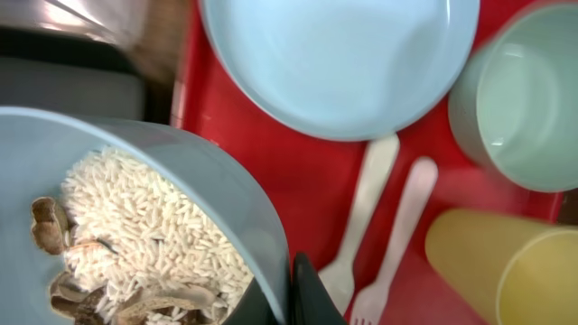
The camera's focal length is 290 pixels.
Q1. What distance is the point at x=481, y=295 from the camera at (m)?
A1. 0.163m

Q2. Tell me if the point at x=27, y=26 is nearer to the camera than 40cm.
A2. yes

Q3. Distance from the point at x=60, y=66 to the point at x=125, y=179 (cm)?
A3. 14.4cm

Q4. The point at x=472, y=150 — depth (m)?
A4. 0.207m

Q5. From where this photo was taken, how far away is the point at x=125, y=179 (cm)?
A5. 10.6cm

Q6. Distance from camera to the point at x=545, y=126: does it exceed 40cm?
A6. no

